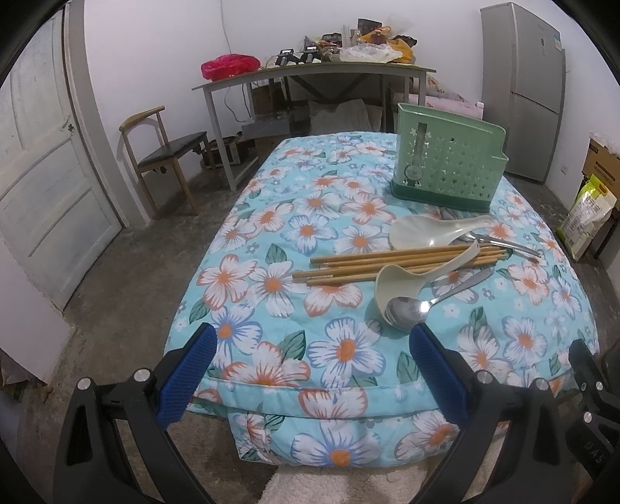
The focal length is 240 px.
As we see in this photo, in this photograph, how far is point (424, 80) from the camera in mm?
737

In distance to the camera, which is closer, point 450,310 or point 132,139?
point 450,310

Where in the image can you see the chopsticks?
[391, 262]

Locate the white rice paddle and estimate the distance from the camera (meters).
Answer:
(420,232), 0.274 meters

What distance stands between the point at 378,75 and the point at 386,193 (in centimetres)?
176.9

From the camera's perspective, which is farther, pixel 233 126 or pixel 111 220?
pixel 233 126

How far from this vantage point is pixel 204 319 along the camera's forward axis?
0.23 m

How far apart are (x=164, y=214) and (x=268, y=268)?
1.48 meters

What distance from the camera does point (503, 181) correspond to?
366mm

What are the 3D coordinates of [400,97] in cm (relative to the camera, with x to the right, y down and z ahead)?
(71.0, -127.9, 144.9)

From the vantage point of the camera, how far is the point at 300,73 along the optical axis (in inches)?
33.38

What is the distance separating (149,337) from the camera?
74.1 cm

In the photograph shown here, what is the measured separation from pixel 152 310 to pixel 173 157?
0.77 metres

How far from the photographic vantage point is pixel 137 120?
39.19 inches

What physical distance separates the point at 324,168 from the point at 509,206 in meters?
0.35

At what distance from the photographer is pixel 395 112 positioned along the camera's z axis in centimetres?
152.9

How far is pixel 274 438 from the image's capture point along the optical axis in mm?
150

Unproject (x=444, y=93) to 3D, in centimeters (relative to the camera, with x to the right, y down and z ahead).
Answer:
(117.9, -147.3, 146.0)

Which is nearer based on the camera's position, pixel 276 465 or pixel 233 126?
pixel 276 465
